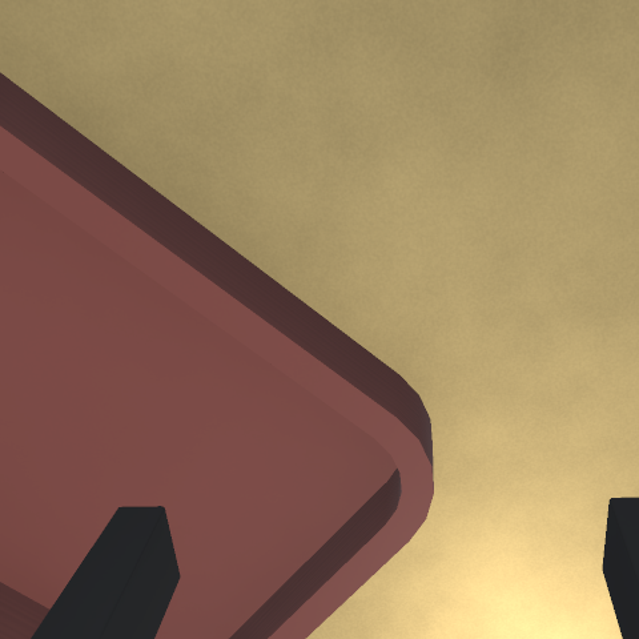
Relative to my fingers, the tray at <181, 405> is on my left.
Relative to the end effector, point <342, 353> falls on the left.
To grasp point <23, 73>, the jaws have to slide left.
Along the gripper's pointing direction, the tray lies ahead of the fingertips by 6.1 centimetres.
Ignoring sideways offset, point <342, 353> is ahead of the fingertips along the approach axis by 5.4 centimetres.
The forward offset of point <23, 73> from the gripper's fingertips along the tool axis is 6.7 centimetres.
